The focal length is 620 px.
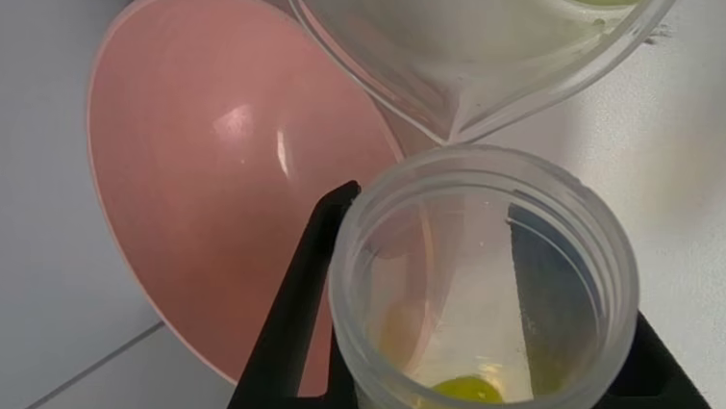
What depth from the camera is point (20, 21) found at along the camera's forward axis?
0.874 feet

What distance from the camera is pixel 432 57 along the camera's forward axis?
0.763ft

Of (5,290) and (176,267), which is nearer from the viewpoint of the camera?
(176,267)

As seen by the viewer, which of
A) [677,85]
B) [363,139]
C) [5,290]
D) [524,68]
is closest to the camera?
[677,85]

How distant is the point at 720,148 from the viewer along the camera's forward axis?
0.616 ft

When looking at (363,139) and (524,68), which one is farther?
(363,139)

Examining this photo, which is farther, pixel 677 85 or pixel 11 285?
pixel 11 285

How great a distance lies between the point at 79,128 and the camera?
0.311 meters

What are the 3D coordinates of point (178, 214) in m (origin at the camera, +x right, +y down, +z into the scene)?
(-0.078, 0.004, 0.268)

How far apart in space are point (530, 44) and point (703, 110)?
58 mm

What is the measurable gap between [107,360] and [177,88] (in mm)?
218

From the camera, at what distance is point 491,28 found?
21.3 cm

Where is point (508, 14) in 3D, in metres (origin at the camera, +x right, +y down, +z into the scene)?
(0.049, -0.063, 0.207)

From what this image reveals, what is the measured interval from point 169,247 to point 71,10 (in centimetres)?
11.7

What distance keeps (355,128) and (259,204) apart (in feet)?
0.196

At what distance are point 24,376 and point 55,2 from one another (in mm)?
195

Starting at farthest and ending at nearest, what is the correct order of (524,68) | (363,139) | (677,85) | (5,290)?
(5,290) → (363,139) → (524,68) → (677,85)

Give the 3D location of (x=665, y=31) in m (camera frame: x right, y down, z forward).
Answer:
(0.092, -0.052, 0.185)

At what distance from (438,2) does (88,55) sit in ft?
0.573

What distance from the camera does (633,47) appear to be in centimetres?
18.7

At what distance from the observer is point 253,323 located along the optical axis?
0.861 feet

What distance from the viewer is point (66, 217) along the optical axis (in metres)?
0.323

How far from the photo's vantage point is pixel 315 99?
25.4 centimetres
